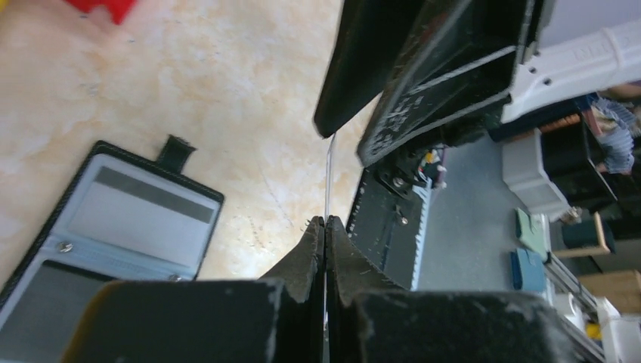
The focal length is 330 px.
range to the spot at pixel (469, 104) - 14.9 cm
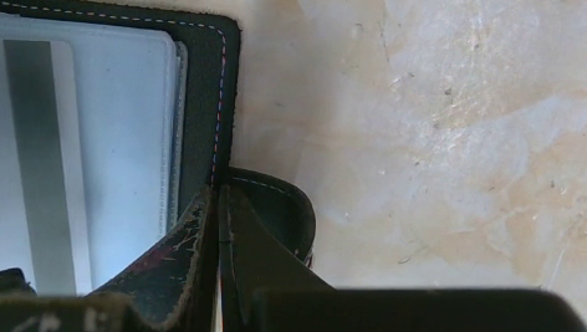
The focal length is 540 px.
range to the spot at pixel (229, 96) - 13.7 cm
